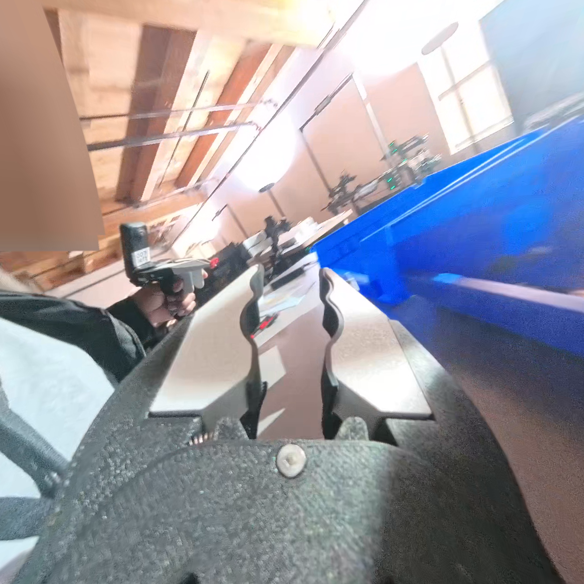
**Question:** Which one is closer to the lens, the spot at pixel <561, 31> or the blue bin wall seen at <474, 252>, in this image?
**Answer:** the blue bin wall seen at <474, 252>

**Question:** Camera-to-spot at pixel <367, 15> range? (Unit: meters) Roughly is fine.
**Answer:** 3.0 m

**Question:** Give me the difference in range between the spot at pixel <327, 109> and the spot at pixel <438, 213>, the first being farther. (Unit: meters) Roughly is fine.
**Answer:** 3.5 m

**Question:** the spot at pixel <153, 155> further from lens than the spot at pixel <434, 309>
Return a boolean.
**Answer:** true

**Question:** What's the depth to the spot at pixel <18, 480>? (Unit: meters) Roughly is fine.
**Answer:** 0.2 m

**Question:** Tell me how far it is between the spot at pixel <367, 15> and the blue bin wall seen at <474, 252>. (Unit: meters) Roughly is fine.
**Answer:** 4.4 m

